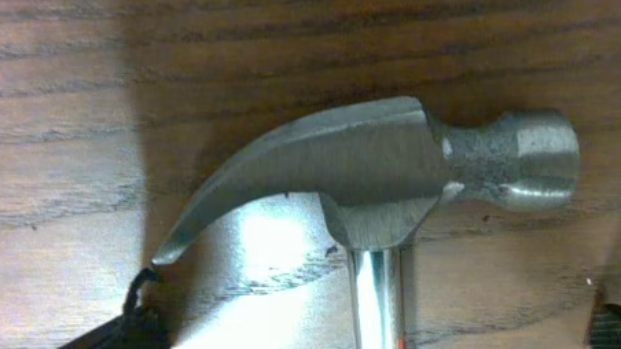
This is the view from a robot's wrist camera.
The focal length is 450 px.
Q1. How far away is the hammer at 388,165 from the hand's fingertips?
A1. 4.7 centimeters

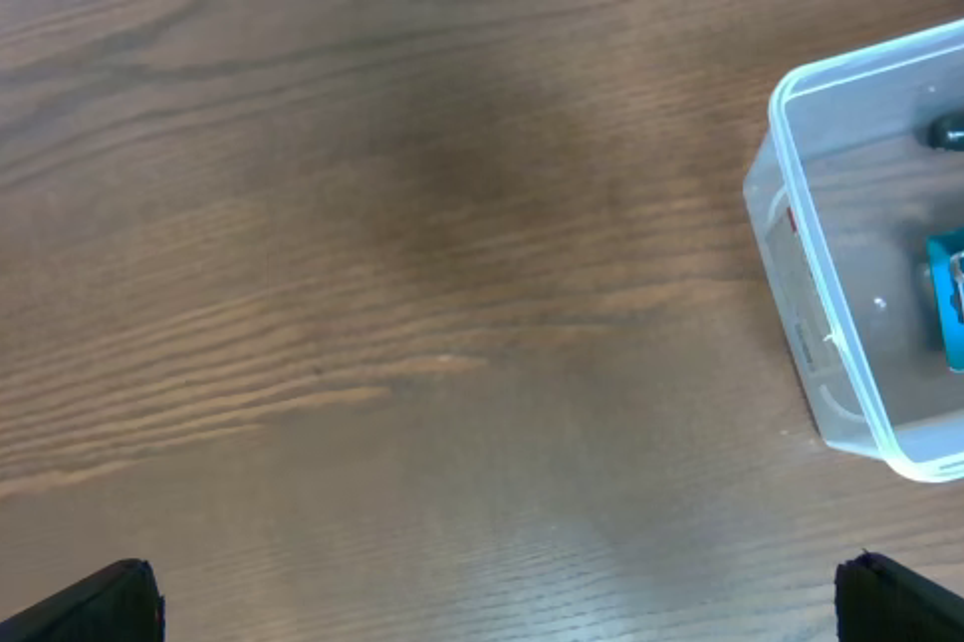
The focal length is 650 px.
Q2. How far away is the container at 853,192 from the hand's fingertips?
A2. 36.2 centimeters

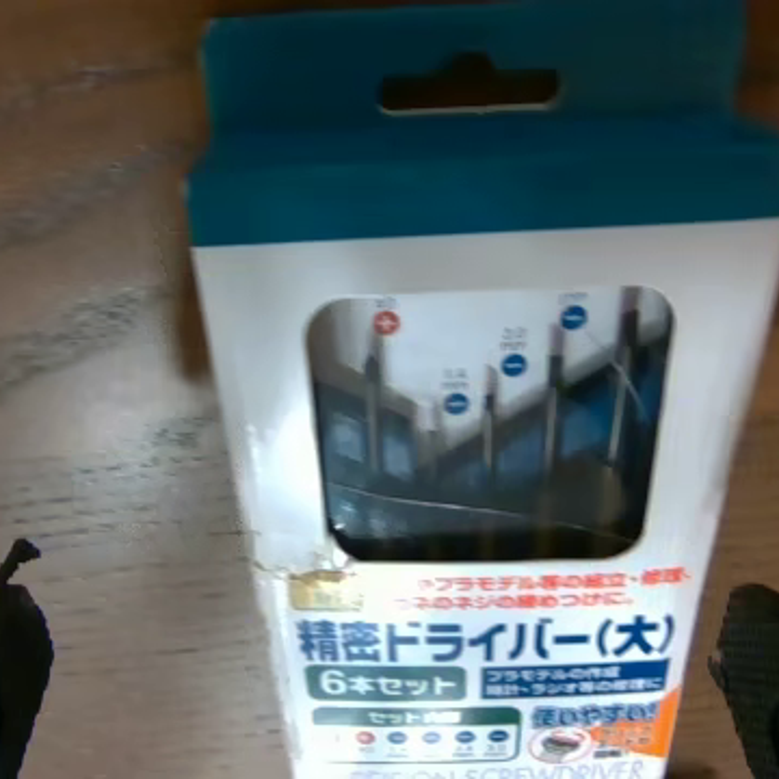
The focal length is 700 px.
Q3. How far away is the screwdriver box at 492,256 from the hand's fingertips?
A3. 5.4 centimeters

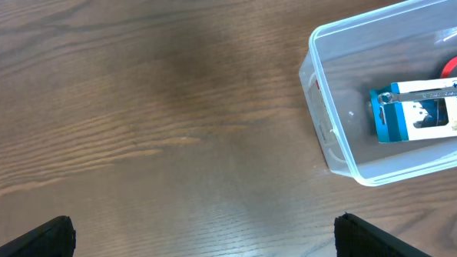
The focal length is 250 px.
Q4. How far away is the container at 391,45 from the hand's fingertips?
A4. 42.3 centimeters

